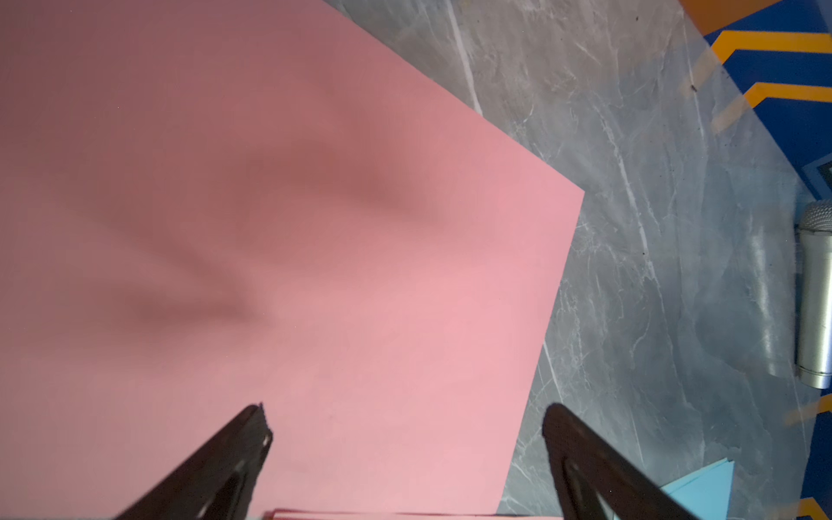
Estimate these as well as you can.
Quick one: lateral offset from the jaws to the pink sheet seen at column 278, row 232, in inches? About 2.2 inches to the left, I think.
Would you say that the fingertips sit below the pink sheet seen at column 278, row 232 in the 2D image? Yes.
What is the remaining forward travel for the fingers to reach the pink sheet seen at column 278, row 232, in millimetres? Around 54 millimetres forward.
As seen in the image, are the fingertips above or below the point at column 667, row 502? In the image, the fingertips are above the point at column 667, row 502.
